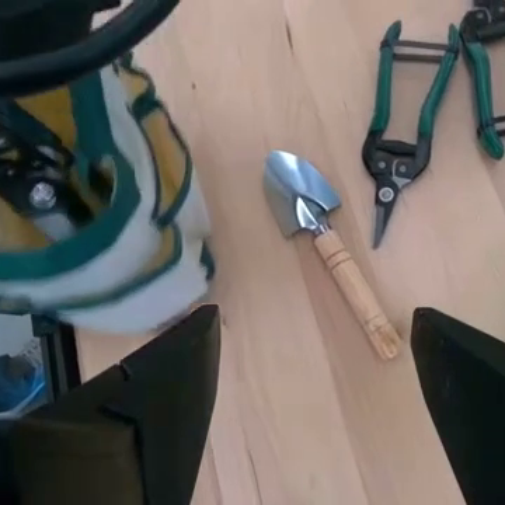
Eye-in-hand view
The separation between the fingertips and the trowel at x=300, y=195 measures 0.231 m.
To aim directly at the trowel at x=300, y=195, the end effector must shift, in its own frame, down.
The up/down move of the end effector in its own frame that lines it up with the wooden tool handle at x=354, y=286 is 0.073 m down.
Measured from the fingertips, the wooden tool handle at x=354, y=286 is 0.195 m away.
